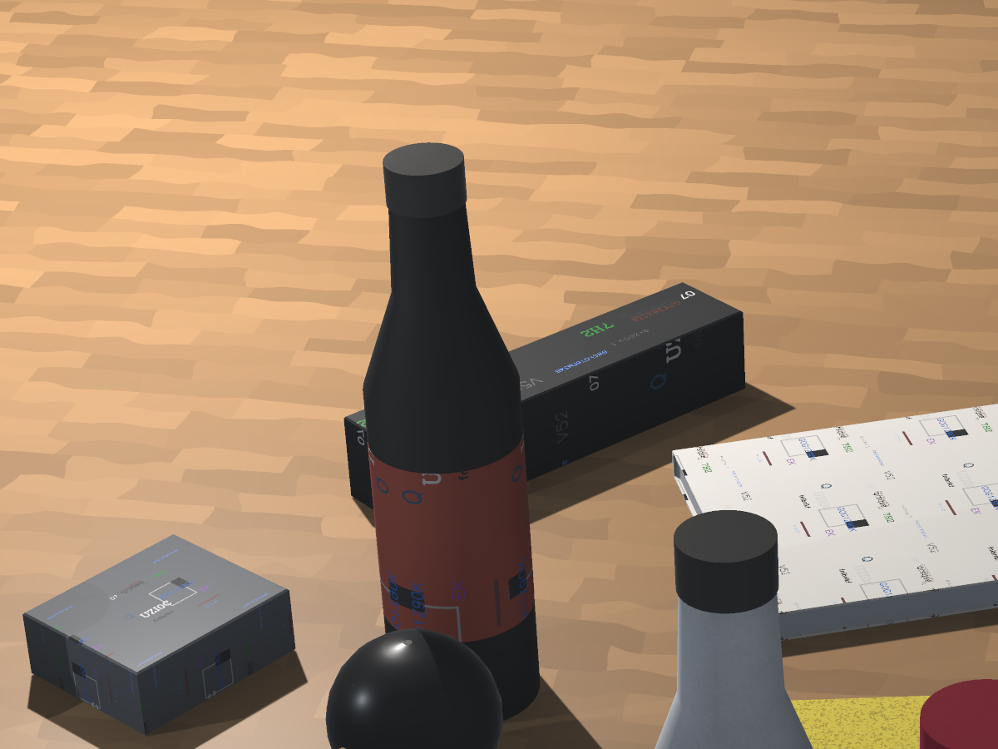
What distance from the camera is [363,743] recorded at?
1184 mm

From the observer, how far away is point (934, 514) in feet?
4.460

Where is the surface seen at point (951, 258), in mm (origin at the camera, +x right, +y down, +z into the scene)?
(227, -58, 1608)

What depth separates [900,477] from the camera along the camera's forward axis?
1.389 metres

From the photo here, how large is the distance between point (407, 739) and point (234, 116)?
0.718m

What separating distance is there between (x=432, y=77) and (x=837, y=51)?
235 mm

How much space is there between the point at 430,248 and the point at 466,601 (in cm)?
14.4

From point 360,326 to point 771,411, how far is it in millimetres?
223

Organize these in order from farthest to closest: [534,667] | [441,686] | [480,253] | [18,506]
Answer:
[480,253], [18,506], [534,667], [441,686]

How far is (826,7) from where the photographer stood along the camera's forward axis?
1.922 metres

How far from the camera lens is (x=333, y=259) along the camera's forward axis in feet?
5.422

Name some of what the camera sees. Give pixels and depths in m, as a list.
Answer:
- box (159, 632): 1.283 m

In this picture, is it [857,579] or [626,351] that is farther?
[626,351]

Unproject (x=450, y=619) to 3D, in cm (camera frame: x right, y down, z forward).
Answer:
(-1.9, 9.4, 123.9)

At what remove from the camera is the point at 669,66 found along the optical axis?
1.855 metres

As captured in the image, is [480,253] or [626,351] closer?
[626,351]

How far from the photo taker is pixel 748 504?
4.516 feet

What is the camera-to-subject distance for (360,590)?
53.54 inches
